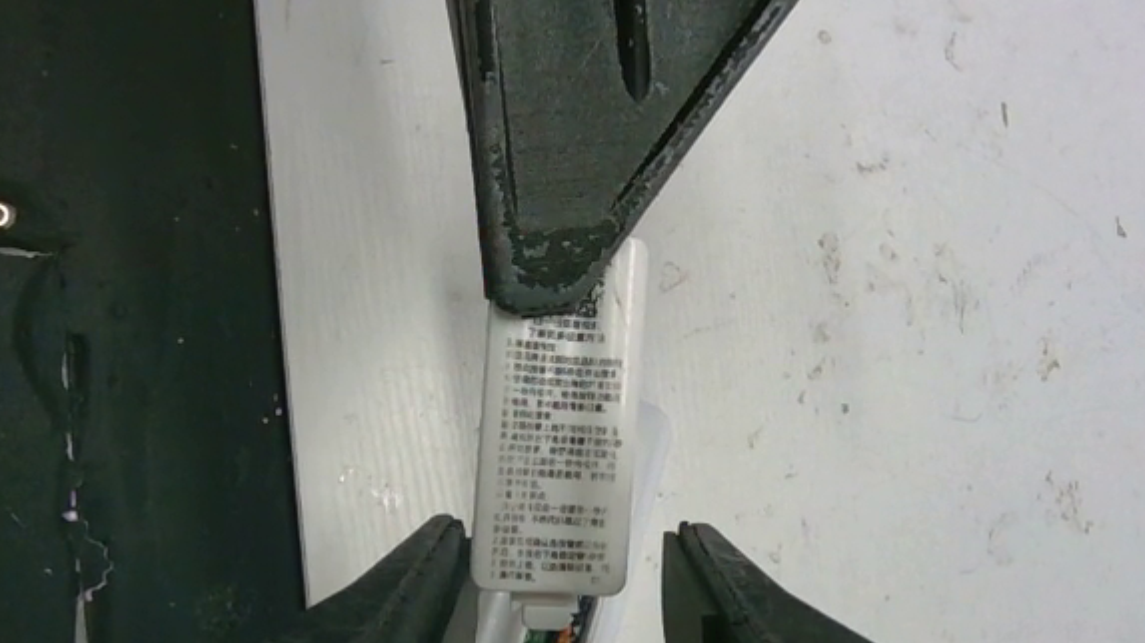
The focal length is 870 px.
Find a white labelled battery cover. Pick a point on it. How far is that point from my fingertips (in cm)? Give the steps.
Where the fingertips would meet: pixel (567, 532), depth: about 14.9 cm
White labelled battery cover: pixel (558, 428), depth: about 13.7 cm
Forward = object depth - fingertip depth = 13.7 - 14.9 = -1.2 cm
Right of the fingertips: about -0.1 cm
Down from the fingertips: about -1.8 cm
Straight-line distance = sqrt(forward^2 + right^2 + down^2) = sqrt((-1.2)^2 + (-0.1)^2 + (-1.8)^2) = 2.2 cm
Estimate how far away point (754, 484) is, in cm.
34.4
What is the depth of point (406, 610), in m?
0.10
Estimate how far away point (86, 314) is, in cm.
25.8
